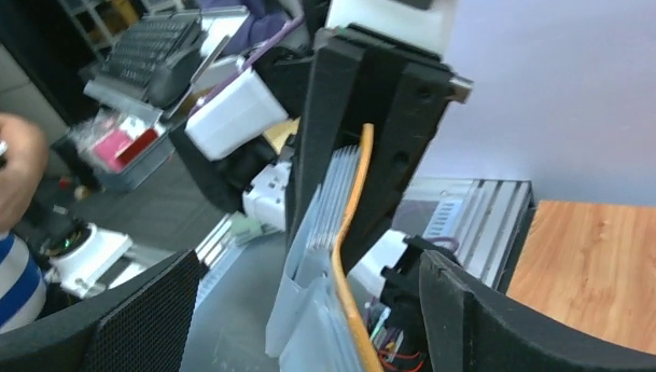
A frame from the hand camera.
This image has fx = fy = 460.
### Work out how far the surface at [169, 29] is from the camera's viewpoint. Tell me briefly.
27.8 inches.

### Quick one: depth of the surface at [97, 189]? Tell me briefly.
Somewhere near 149.8 inches.

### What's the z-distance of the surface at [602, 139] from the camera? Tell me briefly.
Looks like 24.6 inches.

